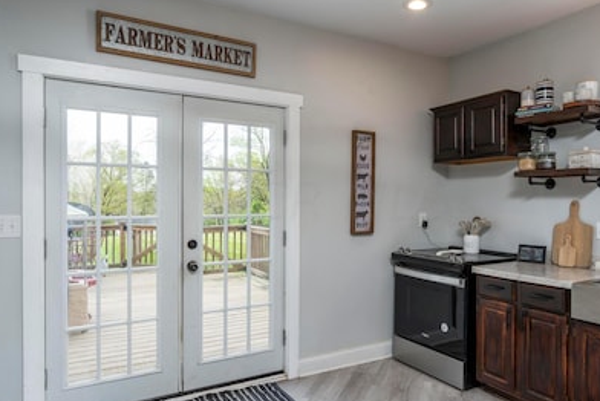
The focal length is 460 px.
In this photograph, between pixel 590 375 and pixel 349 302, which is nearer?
pixel 590 375

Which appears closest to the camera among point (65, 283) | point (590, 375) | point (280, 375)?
point (590, 375)

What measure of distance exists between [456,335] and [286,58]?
2422mm

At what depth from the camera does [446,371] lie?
328 centimetres

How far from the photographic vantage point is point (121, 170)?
3044mm

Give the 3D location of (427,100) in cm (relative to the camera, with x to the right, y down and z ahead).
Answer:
(121, -94, 415)

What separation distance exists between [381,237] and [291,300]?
97cm

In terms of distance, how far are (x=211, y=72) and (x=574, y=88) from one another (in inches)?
103

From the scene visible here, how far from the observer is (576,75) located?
311 centimetres

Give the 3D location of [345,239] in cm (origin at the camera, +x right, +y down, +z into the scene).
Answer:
(39, 32, 375)

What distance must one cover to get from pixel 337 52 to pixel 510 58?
1446 mm

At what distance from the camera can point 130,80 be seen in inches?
119

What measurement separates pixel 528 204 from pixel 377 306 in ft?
4.99

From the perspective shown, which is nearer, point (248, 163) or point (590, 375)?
point (590, 375)

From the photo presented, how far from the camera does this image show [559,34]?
10.6 feet

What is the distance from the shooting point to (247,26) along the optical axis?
338 cm

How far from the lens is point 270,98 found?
3.42 metres

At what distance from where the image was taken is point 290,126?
3501 millimetres

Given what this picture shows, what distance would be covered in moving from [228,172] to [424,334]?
6.44ft

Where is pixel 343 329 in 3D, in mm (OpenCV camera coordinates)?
(375, 1067, 3744)

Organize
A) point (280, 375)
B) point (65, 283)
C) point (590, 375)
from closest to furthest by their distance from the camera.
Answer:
point (590, 375)
point (65, 283)
point (280, 375)

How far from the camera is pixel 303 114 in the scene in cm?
357
